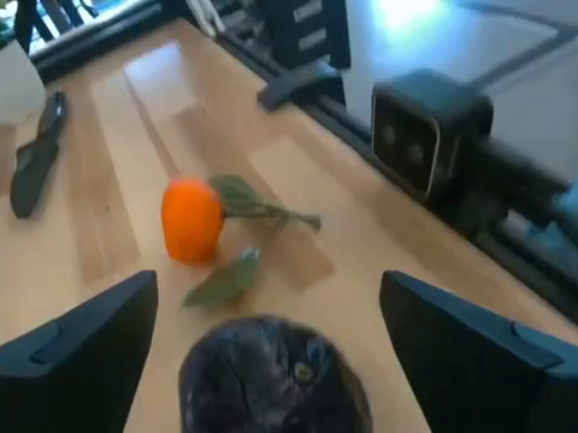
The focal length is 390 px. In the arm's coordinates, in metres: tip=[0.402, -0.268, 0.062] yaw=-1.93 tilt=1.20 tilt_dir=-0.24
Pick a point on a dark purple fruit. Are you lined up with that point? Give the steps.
Dark purple fruit: pixel (267, 373)
Spot straight below the gripper: (293, 327)
Error right in the picture ≈ -0.010 m
Error up in the picture ≈ -0.014 m
Picture right, in the arm's axes = (cos(yaw), sin(yaw)) = (cos(-1.93), sin(-1.93)) = (-0.352, -0.936)
Picture up, in the arm's axes = (-sin(yaw), cos(yaw)) = (0.936, -0.352)
Move = error right × picture right + error up × picture up = -0.010 × (-0.352, -0.936) + (-0.014) × (0.936, -0.352) = (-0.010, 0.014) m
Goal = tip + move = (0.402, -0.268) + (-0.010, 0.014) = (0.392, -0.254) m
Distance to move = √((-0.010)² + 0.014²) = 0.017 m
Lined up (within 0.02 m)? 0.017 < 0.02, so yes
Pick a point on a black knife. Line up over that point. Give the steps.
Black knife: pixel (35, 156)
Spot straight below the gripper: (293, 327)
Error right in the picture ≈ -0.208 m
Error up in the picture ≈ 0.216 m
Picture right, in the arm's axes = (cos(yaw), sin(yaw)) = (cos(-1.93), sin(-1.93)) = (-0.352, -0.936)
Picture up, in the arm's axes = (-sin(yaw), cos(yaw)) = (0.936, -0.352)
Move = error right × picture right + error up × picture up = -0.208 × (-0.352, -0.936) + 0.216 × (0.936, -0.352) = (0.275, 0.119) m
Goal = tip + move = (0.402, -0.268) + (0.275, 0.119) = (0.677, -0.149) m
Distance to move = √(0.275² + 0.119²) = 0.300 m
Already lined up (within 0.02 m)? 0.300 ≥ 0.02, so no
